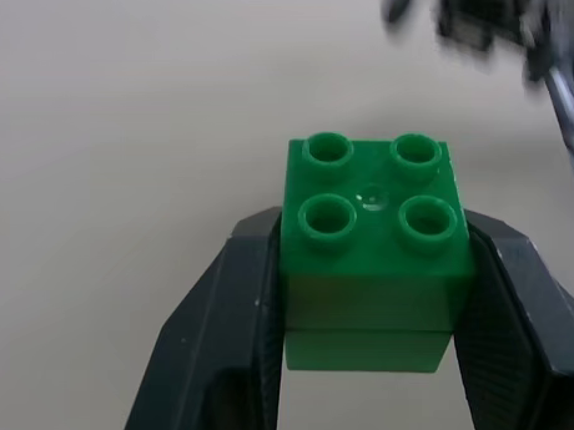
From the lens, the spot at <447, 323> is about nine centimetres away.
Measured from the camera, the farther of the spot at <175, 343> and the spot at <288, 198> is the spot at <288, 198>.
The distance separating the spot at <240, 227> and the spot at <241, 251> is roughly one centimetre.
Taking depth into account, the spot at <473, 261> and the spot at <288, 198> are three centimetres apart.
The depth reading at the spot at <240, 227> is nine centimetres.
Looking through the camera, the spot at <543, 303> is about six centimetres away.
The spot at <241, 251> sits eight centimetres from the camera.
